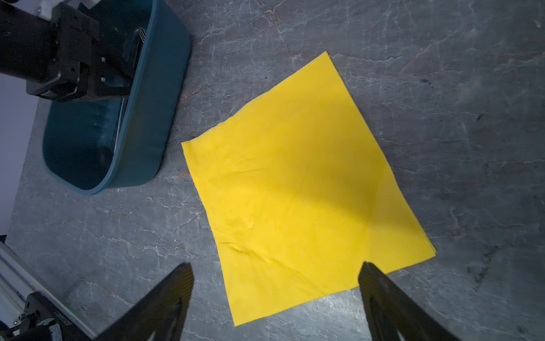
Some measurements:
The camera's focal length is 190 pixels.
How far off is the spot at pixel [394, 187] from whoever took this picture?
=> Approximately 16.6 cm.
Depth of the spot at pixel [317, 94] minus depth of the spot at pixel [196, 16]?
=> -7.5 cm.
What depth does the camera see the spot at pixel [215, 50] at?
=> It's about 25.4 cm away.
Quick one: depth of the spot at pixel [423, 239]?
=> 15.6 cm.
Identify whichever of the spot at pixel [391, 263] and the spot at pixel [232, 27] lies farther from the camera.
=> The spot at pixel [232, 27].
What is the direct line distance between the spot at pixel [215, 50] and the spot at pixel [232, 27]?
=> Estimated: 3.5 cm.
